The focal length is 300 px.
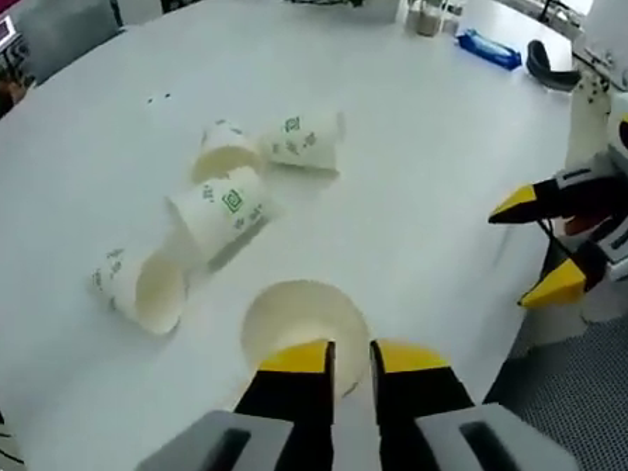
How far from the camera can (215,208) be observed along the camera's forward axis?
0.24m

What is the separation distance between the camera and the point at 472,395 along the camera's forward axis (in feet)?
0.70

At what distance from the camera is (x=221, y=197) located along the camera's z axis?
0.806 ft

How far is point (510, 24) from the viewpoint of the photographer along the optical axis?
83.7 cm

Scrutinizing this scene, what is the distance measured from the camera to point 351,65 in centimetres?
48.2

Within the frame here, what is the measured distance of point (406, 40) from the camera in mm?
572

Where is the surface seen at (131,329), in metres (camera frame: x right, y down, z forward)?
(-0.180, 0.096, 0.242)

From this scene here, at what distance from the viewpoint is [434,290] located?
268 mm

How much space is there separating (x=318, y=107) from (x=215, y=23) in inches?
20.37

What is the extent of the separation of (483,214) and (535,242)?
0.08 metres

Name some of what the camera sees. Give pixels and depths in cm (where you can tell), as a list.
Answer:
- round white table (454,132): 38.8 cm
- open-mouthed cup (138,287): 20.0 cm
- mesh chair (594,385)

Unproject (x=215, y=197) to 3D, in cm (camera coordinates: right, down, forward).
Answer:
(-8.4, -3.1, 24.4)

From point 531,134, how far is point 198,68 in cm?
63.6

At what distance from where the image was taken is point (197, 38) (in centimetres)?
56.5

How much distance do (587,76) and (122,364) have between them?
18.486ft

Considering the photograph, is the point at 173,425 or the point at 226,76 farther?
the point at 226,76

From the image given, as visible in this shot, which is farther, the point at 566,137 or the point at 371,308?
the point at 566,137
